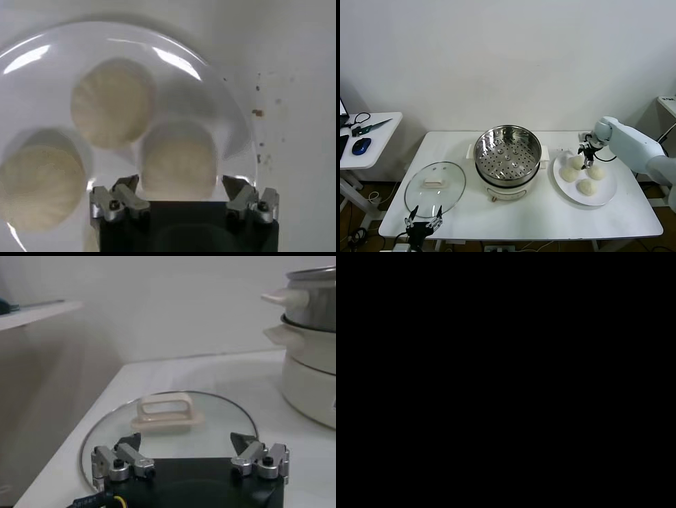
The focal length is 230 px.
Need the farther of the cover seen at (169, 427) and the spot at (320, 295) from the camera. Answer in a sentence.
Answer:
Comparing the spot at (320, 295) and the cover seen at (169, 427), the more distant object is the cover seen at (169, 427).
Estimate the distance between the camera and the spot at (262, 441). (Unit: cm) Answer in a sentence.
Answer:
The spot at (262, 441) has a depth from the camera of 32.9 cm.
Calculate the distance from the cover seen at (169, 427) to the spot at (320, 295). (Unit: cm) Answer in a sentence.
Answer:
From the cover seen at (169, 427) to the spot at (320, 295) it is 28.8 cm.
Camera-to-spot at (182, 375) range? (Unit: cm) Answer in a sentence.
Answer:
The range from the camera to the spot at (182, 375) is 59.0 cm.
